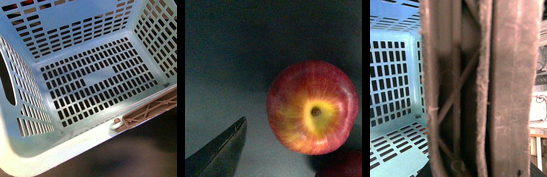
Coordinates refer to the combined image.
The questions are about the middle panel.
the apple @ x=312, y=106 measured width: 0.068 m
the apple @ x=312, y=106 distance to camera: 0.100 m
